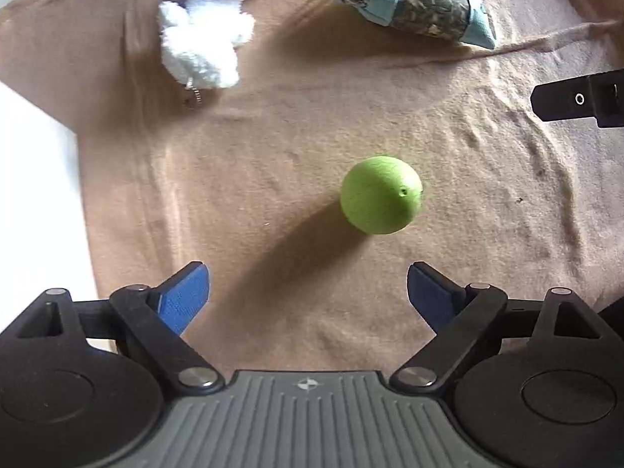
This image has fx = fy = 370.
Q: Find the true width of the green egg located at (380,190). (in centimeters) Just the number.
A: 5.0
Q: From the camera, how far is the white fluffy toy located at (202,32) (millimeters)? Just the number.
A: 258
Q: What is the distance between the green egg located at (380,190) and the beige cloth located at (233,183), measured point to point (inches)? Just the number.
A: 4.5
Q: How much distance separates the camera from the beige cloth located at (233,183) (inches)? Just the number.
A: 10.7
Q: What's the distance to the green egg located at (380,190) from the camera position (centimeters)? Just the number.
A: 20.8
